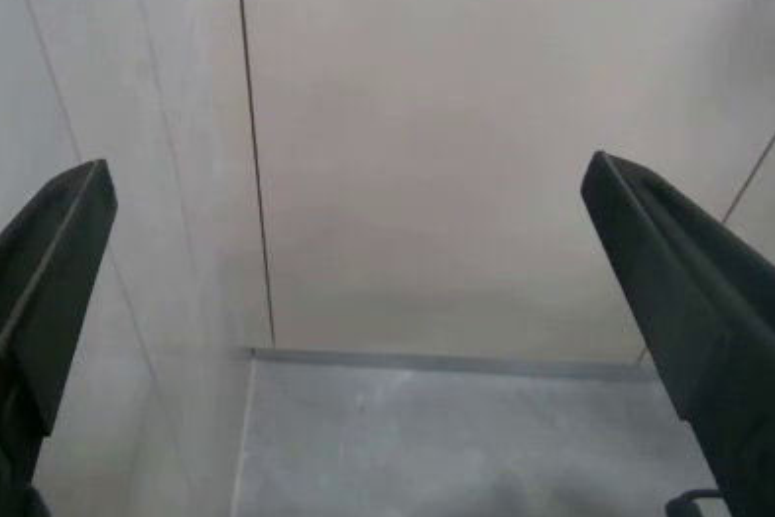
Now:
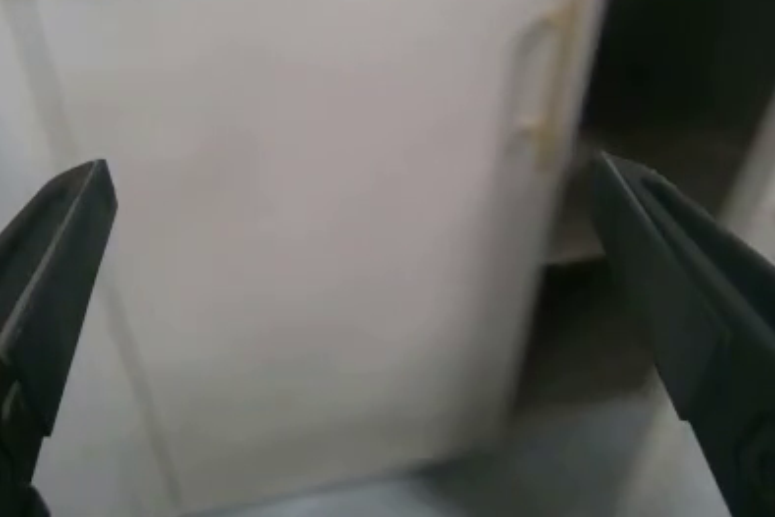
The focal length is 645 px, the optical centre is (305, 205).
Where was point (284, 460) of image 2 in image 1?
[397, 308]
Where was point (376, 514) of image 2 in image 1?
[479, 401]
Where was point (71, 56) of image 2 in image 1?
out of view
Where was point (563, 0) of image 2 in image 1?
out of view
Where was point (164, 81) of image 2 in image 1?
out of view
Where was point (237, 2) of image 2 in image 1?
out of view
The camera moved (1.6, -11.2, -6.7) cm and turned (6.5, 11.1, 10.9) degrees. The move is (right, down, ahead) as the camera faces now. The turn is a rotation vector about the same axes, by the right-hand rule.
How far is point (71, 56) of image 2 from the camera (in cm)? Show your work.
Match in image 1: out of view, so can't triangulate
Depth ≈ 36.0 cm
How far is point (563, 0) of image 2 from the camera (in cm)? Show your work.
Match in image 1: out of view, so can't triangulate
Depth ≈ 42.3 cm
